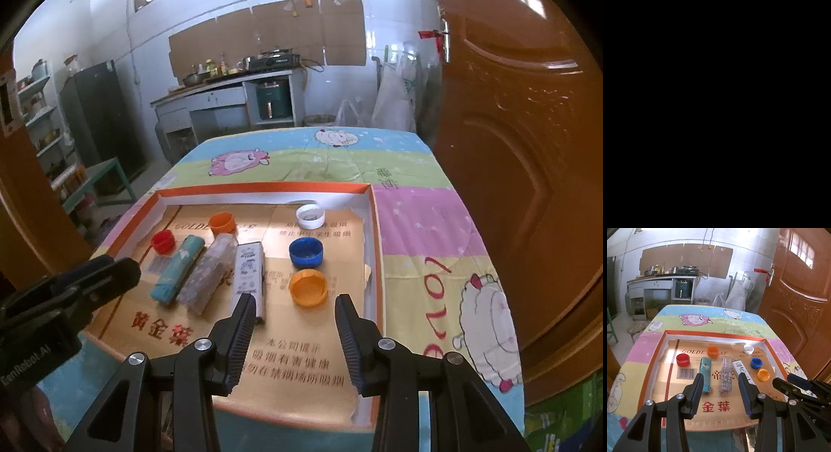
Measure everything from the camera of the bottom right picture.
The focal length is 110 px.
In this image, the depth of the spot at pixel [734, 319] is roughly 46.6 cm.
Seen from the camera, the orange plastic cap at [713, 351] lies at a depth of 26.1 cm.
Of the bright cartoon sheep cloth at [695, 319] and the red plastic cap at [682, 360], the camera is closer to the red plastic cap.
